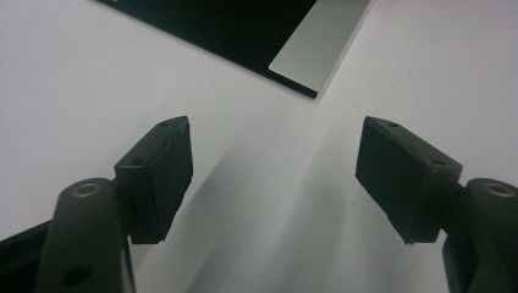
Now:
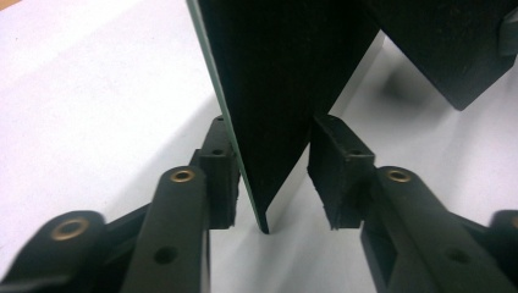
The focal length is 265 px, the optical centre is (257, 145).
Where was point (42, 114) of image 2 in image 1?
out of view
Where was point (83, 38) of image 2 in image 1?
out of view
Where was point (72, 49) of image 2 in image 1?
out of view
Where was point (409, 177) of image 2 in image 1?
on the gripper
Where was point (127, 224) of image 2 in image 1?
on the gripper
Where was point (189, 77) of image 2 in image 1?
out of view
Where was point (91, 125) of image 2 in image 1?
out of view
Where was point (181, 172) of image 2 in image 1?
on the gripper
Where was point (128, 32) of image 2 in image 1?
out of view
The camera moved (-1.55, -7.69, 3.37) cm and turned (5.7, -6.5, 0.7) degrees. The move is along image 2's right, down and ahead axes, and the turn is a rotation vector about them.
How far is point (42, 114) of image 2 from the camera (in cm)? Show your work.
Same point in image 1: out of view, so can't triangulate
Depth by eye ≈ 16.9 cm
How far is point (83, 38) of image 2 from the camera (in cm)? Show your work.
Same point in image 1: out of view, so can't triangulate
Depth by eye ≈ 21.4 cm
